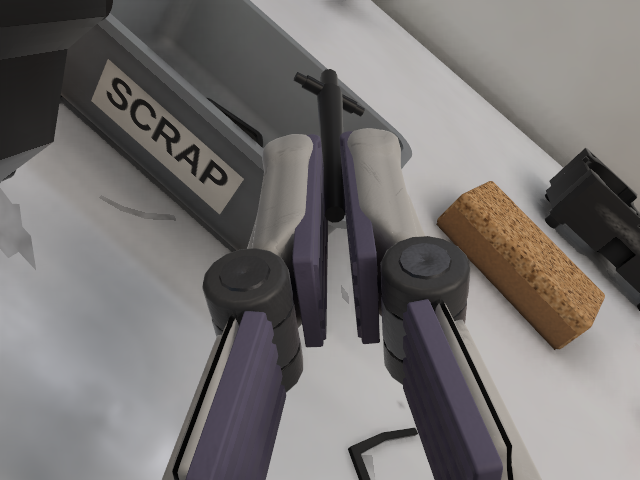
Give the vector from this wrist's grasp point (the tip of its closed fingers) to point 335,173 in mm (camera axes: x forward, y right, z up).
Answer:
(2, 0, 9)

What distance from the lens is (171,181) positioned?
25.1 cm

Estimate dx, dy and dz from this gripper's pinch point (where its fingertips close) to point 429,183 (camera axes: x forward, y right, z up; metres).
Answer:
(0.299, 0.075, 0.034)

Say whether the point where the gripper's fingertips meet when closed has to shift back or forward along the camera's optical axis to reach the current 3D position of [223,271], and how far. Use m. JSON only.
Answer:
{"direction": "back", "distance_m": 0.033}

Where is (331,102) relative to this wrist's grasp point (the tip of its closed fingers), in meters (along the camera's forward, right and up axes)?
(0.028, 0.000, 0.031)

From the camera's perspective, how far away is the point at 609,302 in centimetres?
48.8

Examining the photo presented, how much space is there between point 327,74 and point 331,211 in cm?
6.6

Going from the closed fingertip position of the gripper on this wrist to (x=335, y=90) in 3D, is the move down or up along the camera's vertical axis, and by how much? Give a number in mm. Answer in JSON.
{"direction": "up", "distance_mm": 36}

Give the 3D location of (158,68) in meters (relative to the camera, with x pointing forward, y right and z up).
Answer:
(0.222, -0.059, 0.063)

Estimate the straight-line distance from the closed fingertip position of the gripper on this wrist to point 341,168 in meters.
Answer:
0.012

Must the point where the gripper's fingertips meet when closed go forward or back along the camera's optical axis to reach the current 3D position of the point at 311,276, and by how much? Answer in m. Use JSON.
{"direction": "back", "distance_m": 0.028}

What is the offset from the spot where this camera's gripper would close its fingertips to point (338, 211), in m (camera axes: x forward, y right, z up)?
(-0.006, 0.001, 0.000)

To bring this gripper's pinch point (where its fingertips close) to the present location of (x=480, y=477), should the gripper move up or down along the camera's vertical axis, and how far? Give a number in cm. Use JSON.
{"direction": "down", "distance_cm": 3.6}

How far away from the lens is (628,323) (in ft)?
1.577

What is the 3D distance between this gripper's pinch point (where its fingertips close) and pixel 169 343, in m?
0.098

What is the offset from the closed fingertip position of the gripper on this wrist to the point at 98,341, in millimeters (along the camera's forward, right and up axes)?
(54, -73, -38)

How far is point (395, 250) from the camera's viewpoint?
0.104m

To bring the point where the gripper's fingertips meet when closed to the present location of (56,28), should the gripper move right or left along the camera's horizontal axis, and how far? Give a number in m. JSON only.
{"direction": "left", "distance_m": 0.055}
